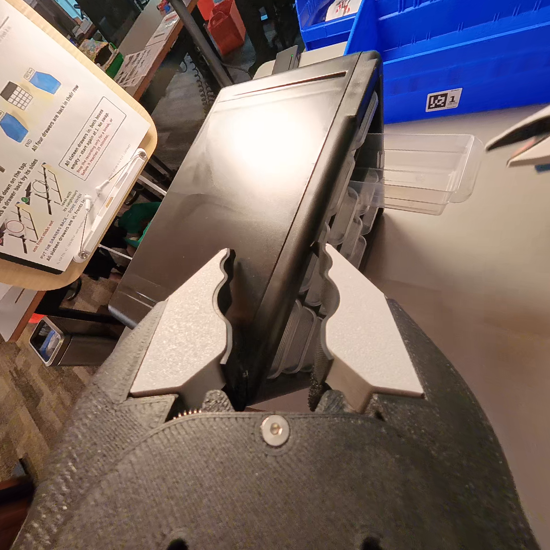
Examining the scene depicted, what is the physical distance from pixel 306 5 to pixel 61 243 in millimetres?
770

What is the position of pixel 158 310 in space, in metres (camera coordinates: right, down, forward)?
(-0.044, 0.013, 0.088)

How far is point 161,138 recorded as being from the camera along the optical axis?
8.673 feet

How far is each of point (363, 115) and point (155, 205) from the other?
202.3cm

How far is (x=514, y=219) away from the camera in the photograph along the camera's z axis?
278 millimetres

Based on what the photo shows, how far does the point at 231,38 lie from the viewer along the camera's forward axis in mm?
2522

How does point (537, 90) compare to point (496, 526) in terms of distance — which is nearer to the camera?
point (496, 526)

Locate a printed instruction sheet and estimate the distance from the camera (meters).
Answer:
[59,143], 0.328 meters

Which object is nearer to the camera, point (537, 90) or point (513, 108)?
point (537, 90)

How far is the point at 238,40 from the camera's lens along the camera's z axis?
2531 millimetres

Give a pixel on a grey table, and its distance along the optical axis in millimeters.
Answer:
(461, 297), 275 millimeters

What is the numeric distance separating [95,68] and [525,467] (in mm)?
701

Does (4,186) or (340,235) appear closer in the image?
(340,235)

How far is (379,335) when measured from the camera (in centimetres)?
7.7

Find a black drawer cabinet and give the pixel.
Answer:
(261,166)

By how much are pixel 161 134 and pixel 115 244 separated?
1.606m

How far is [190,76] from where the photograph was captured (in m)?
2.868

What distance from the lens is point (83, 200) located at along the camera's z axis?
0.361m

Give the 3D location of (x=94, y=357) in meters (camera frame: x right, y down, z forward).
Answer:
(-1.301, 0.594, 1.664)

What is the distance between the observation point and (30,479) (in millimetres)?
1718
